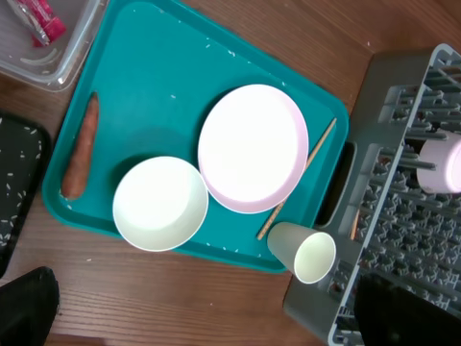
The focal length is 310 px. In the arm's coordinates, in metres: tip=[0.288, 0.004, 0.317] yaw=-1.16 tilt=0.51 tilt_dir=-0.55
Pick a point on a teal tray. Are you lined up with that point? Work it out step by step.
Teal tray: pixel (169, 61)
Where the gripper would land: (98, 159)
Error right in the picture ≈ 0.092 m
Error up in the picture ≈ 0.123 m
Picture right, in the arm's axes = (cos(yaw), sin(yaw)) = (cos(-1.16), sin(-1.16)) = (0.399, -0.917)
Picture up, in the arm's axes = (-sin(yaw), cos(yaw)) = (0.917, 0.399)
Move = error right · picture right + error up · picture up = 0.092 · (0.399, -0.917) + 0.123 · (0.917, 0.399) = (0.149, -0.035) m
Target = tip + move = (0.288, 0.004) + (0.149, -0.035) = (0.437, -0.031) m
Length of the move = √(0.149² + (-0.035)²) = 0.153 m
Lined up (within 0.02 m)? 0.153 ≥ 0.02, so no
